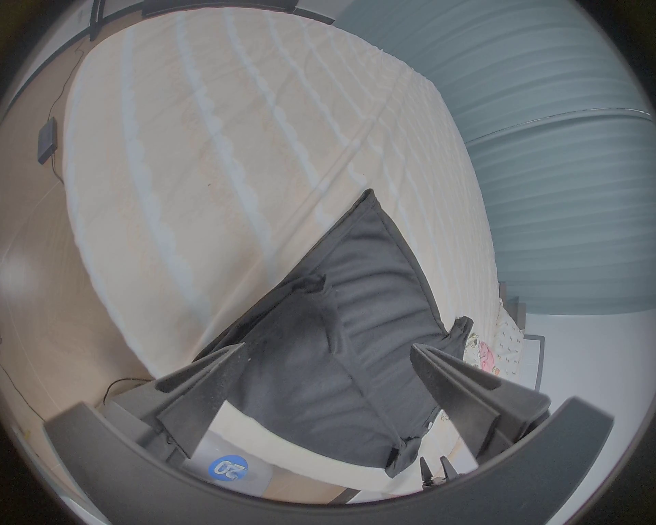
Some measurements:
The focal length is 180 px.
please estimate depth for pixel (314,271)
17.6 cm
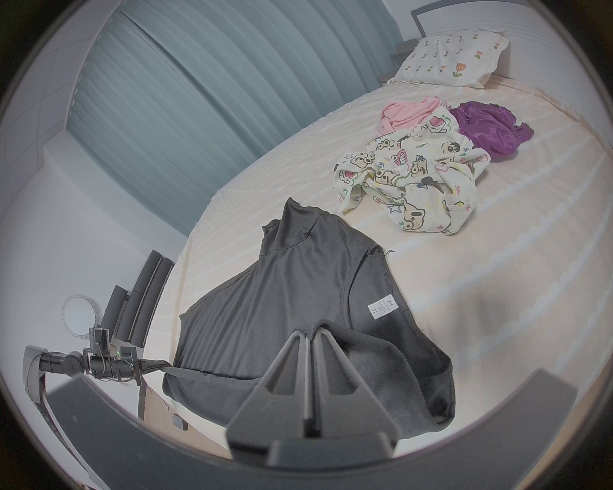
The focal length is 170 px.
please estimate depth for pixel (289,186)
53.1 cm
